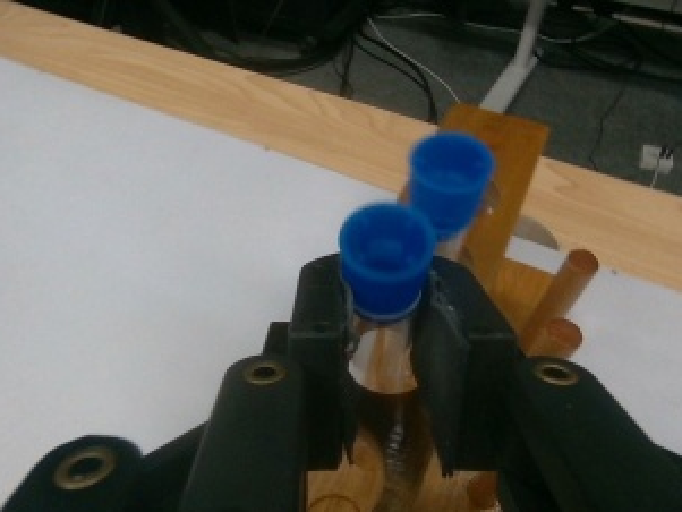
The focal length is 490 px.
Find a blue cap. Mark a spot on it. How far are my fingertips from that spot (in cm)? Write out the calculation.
Where the fingertips would meet: at (371, 300), depth: about 11.2 cm
Blue cap: at (388, 239), depth: about 8.0 cm
Ahead = object depth - fingertip depth = 8.0 - 11.2 = -3.2 cm
Right of the fingertips: about 0.0 cm
Down from the fingertips: about -1.2 cm
Distance = sqrt(ahead^2 + right^2 + down^2) = sqrt((-3.2)^2 + 0.0^2 + (-1.2)^2) = 3.4 cm
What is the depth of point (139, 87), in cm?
38.2
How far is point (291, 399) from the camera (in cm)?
6.4
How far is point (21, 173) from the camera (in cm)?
28.9
